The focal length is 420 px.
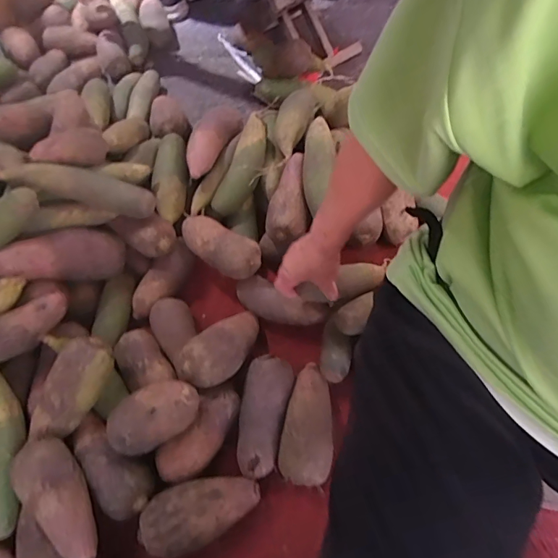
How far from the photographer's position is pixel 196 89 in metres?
1.04

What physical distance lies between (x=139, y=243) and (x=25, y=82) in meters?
0.59

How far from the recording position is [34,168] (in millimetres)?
650

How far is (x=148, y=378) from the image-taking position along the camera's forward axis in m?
0.63

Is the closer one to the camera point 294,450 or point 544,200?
point 544,200

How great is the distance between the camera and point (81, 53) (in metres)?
1.13

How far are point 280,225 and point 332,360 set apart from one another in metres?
0.23

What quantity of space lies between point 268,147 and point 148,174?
0.724 feet

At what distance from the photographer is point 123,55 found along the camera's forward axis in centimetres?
103.8

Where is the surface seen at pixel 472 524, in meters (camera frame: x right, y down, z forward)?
(0.140, 0.177, 0.297)

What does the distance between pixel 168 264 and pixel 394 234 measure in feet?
1.33

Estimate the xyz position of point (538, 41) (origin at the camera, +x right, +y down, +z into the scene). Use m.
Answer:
(0.100, -0.092, 0.164)

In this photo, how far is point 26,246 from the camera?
2.050ft

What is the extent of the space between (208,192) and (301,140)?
0.20 meters

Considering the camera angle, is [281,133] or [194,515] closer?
[194,515]

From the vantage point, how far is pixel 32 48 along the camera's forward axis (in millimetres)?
1069

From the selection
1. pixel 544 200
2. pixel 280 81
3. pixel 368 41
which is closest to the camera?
pixel 544 200

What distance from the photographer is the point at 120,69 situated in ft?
3.44

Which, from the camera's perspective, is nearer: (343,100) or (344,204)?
(344,204)

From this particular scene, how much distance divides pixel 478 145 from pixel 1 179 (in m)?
0.70

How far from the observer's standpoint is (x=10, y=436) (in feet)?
1.88

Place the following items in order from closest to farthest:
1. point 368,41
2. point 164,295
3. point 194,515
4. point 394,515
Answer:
1. point 394,515
2. point 194,515
3. point 164,295
4. point 368,41

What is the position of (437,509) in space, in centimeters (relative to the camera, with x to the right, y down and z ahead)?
(11.6, 16.9, 30.1)
